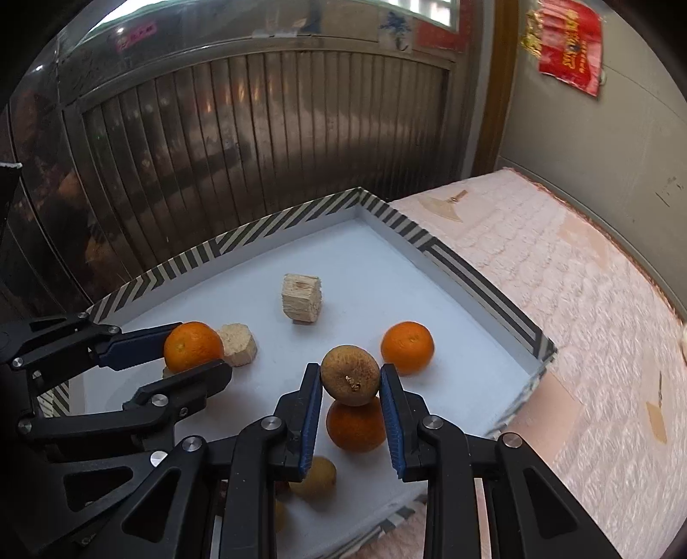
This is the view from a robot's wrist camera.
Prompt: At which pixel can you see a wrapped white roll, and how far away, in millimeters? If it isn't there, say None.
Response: None

Prompt: Find the depth of the spot at (308, 304). In millimeters, please. Tell me briefly.
Response: Around 165 mm.

Prompt: Checking: how far is the spot at (209, 128) from the spot at (371, 261) (millimeters)? Tell me briefly.
Response: Looks like 247 mm.

Prompt: Is a pale sugarcane block visible? (Y/N)
Response: Y

